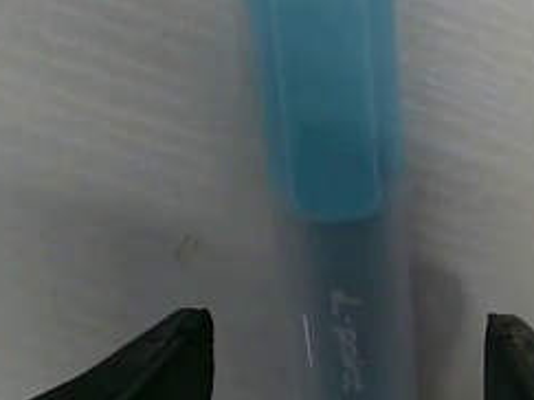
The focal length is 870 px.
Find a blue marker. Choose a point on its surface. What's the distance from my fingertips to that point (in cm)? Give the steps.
Where the fingertips would meet: at (343, 332), depth ≈ 14.9 cm
Blue marker: at (319, 5), depth ≈ 13.1 cm
Ahead = object depth - fingertip depth = 13.1 - 14.9 = -1.8 cm
Right of the fingertips ≈ -0.3 cm
Down from the fingertips ≈ -5.2 cm
Distance = √(ahead² + right² + down²) = √((-1.8)² + (-0.3)² + (-5.2)²) = 5.5 cm
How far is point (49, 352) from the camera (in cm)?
16.8
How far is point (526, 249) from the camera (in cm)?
16.5
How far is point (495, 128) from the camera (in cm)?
15.6
